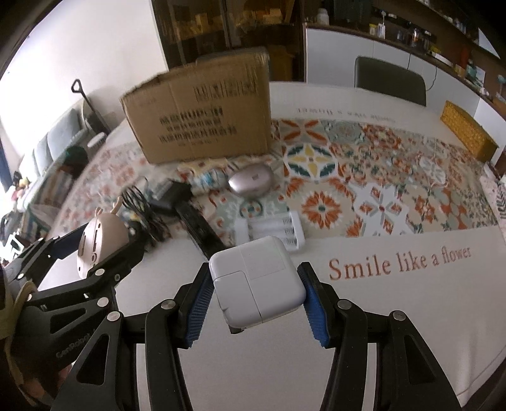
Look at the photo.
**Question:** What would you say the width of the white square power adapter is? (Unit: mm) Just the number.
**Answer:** 44

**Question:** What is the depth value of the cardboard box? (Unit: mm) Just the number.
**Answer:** 252

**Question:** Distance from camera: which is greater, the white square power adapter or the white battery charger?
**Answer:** white battery charger

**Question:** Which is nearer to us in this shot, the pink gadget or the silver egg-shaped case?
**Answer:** pink gadget

